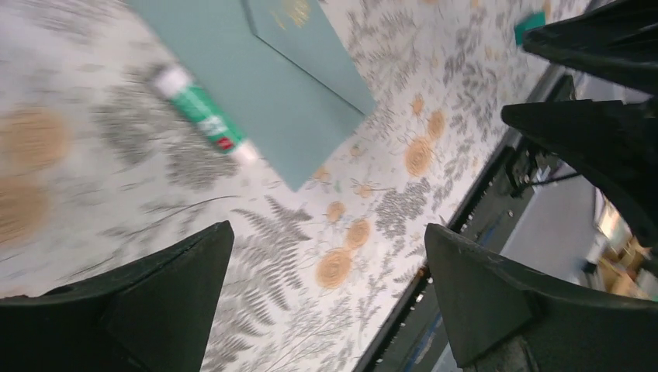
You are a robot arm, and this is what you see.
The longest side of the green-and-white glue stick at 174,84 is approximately 82 millimeters.
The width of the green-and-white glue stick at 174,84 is 18 millimeters.
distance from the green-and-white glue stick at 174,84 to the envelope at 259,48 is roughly 66 millimeters
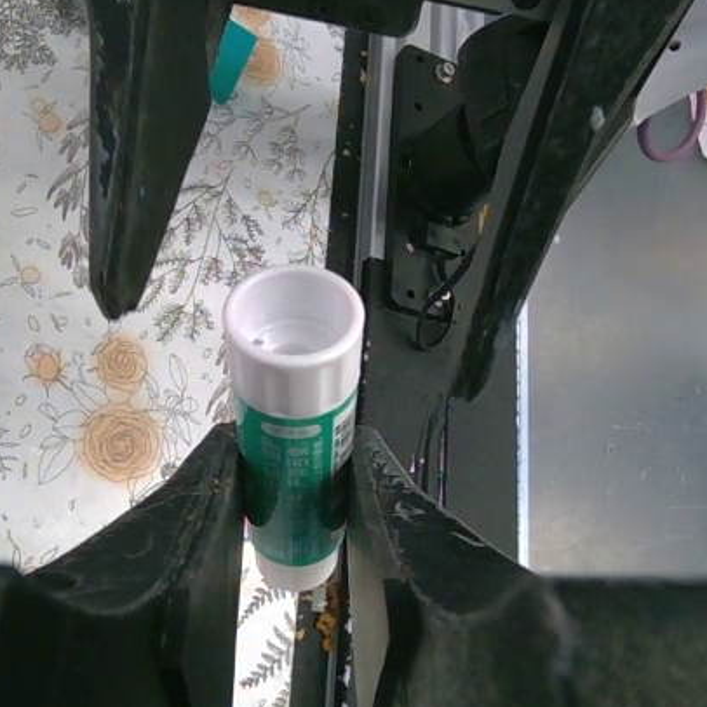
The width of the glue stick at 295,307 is 18 millimeters.
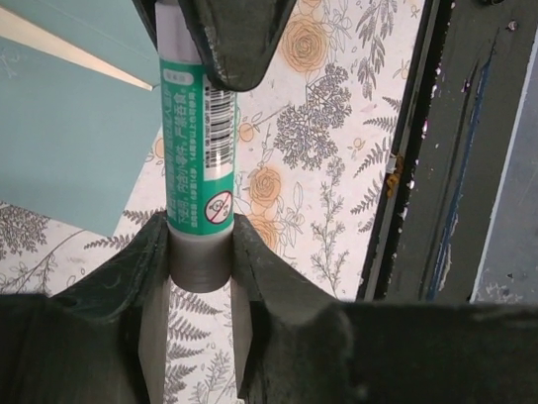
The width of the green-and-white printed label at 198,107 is 18 millimeters.
